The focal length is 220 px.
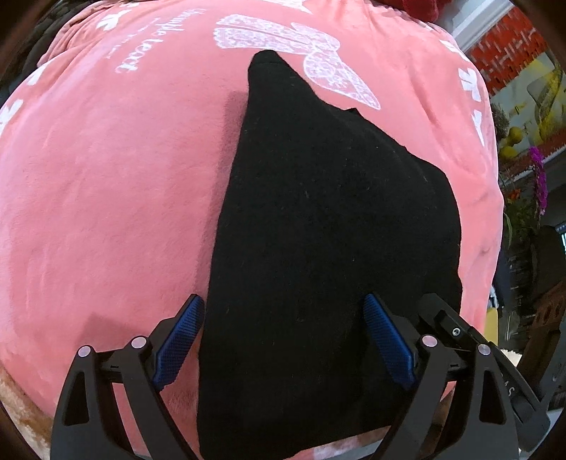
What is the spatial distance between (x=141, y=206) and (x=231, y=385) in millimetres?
115

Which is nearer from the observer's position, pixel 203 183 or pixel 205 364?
pixel 205 364

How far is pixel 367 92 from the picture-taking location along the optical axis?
22.7 centimetres

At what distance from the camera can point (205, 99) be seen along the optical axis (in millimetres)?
142

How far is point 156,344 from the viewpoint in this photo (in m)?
0.068

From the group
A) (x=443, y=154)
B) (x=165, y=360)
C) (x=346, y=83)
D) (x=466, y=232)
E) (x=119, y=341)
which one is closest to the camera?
(x=165, y=360)

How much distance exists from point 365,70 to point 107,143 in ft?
1.251

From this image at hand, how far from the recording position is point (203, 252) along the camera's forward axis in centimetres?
12.0

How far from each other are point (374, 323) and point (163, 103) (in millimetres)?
210

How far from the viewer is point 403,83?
389mm

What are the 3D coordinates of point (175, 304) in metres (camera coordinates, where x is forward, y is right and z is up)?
(0.108, -0.061, -0.038)

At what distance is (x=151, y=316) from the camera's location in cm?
10.2

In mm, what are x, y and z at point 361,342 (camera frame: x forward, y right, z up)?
(117, 48, -65)

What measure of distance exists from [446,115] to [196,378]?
2.066 ft

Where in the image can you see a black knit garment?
(318, 247)

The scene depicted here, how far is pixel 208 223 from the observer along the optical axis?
0.406ft

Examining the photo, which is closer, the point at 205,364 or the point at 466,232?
the point at 205,364

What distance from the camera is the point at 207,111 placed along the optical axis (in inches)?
5.52
